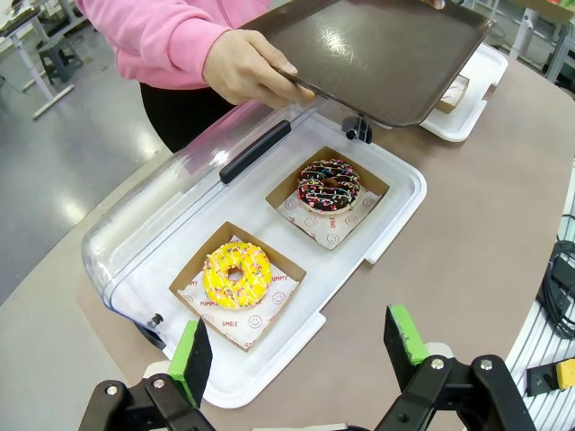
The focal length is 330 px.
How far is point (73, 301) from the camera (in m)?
1.39
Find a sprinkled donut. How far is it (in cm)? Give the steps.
Location: (328, 186)
Endpoints: (297, 186), (359, 186)
Size in the image = 359 - 297 = 62 px
Actual size ≈ 9.2 cm
Depth = focal length * actual size / size in the image = 330 * 9.2 / 62 = 49.0 cm
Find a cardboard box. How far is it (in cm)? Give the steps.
Location: (270, 305)
Endpoints: (196, 252), (277, 313)
Size in the image = sqrt((277 - 196)^2 + (313 - 252)^2) = 101 px
Actual size ≈ 14.0 cm
Depth = focal length * actual size / size in the image = 330 * 14.0 / 101 = 45.7 cm
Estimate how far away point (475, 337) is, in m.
0.39
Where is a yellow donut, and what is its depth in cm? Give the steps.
Location: (232, 294)
Endpoints: (203, 275), (270, 275)
Size in the image = 270 - 203 = 67 px
Actual size ≈ 9.1 cm
Depth = focal length * actual size / size in the image = 330 * 9.1 / 67 = 44.8 cm
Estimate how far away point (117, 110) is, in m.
2.13
